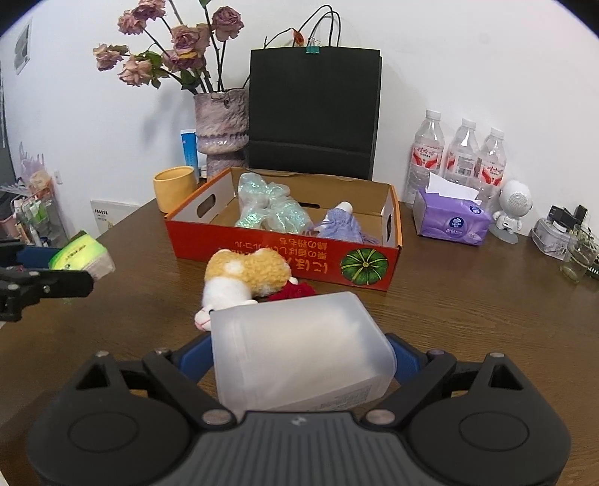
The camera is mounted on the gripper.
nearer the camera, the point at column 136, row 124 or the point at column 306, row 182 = The point at column 306, row 182.
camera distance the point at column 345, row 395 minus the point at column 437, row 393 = 3.7 centimeters.
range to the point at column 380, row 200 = 51.3 centimeters.
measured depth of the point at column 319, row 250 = 34.3 centimeters.
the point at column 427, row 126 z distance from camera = 47.0 centimeters.
